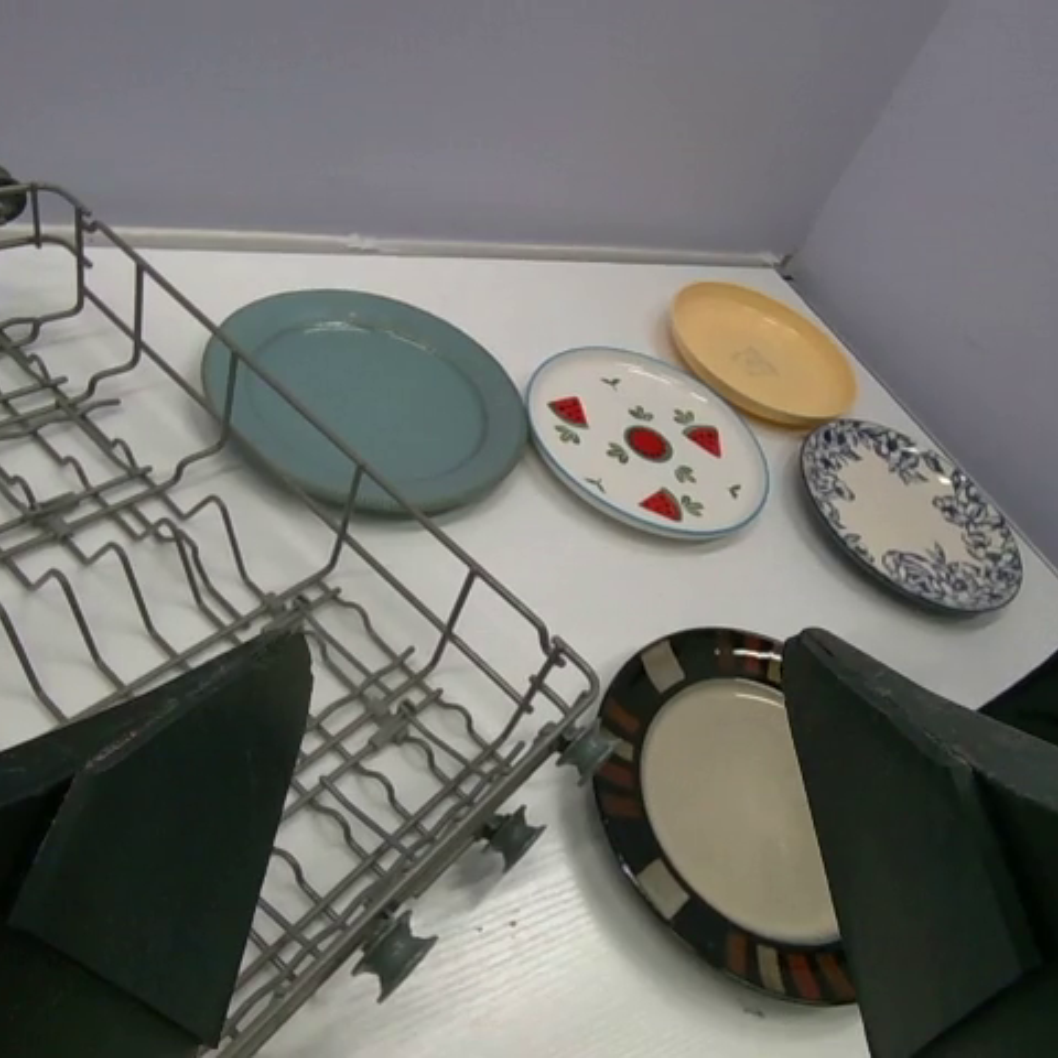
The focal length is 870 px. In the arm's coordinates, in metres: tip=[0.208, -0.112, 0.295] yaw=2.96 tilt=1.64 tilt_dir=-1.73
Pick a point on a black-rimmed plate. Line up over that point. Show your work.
Black-rimmed plate: at (702, 803)
Going straight down, the gripper lands at: (319, 1045)
Offset right in the picture ≈ 0.186 m
Offset up in the picture ≈ 0.136 m
Picture right, in the arm's axes = (cos(yaw), sin(yaw)) = (cos(2.96), sin(2.96)) = (-0.984, 0.181)
Picture up, in the arm's axes = (-sin(yaw), cos(yaw)) = (-0.181, -0.984)
Move = offset right × picture right + offset up × picture up = 0.186 × (-0.984, 0.181) + 0.136 × (-0.181, -0.984) = (-0.208, -0.100) m
Target = tip + move = (0.208, -0.112) + (-0.208, -0.100) = (0.000, -0.212) m
Length of the move = √((-0.208)² + (-0.100)²) = 0.231 m
Lined up to begin with (within 0.02 m)? 0.231 ≥ 0.02, so no
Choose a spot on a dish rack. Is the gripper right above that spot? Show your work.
Dish rack: at (76, 541)
Going straight down, the gripper lands at: (319, 1045)
Offset right in the picture ≈ -0.173 m
Offset up in the picture ≈ 0.223 m
Picture right, in the arm's axes = (cos(yaw), sin(yaw)) = (cos(2.96), sin(2.96)) = (-0.984, 0.181)
Picture up, in the arm's axes = (-sin(yaw), cos(yaw)) = (-0.181, -0.984)
Move = offset right × picture right + offset up × picture up = -0.173 × (-0.984, 0.181) + 0.223 × (-0.181, -0.984) = (0.130, -0.251) m
Target = tip + move = (0.208, -0.112) + (0.130, -0.251) = (0.338, -0.363) m
Length of the move = √(0.130² + (-0.251)²) = 0.283 m
Lined up (within 0.02 m)? 0.283 ≥ 0.02, so no
